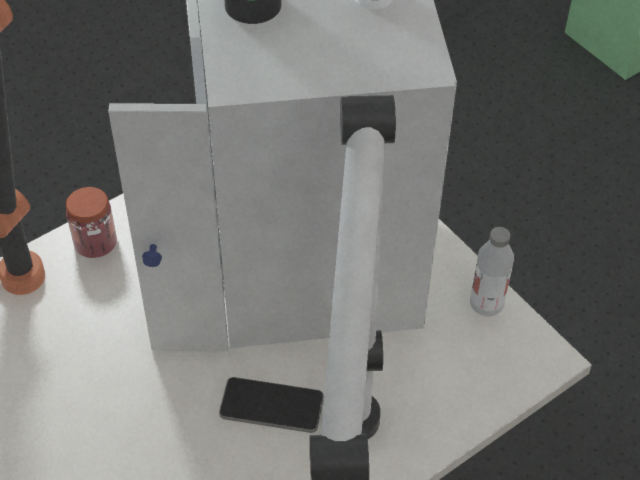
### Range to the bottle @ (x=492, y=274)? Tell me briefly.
Somewhere near 1.88 meters.

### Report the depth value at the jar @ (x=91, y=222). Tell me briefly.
Maybe 1.96 meters.

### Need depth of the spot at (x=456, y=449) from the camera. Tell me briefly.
Approximately 1.82 meters.

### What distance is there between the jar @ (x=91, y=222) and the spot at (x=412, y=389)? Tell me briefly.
Just about 0.58 meters.

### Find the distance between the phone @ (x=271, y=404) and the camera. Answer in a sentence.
That's 1.86 meters.

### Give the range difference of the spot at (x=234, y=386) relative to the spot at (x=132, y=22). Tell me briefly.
Something like -1.58 meters.

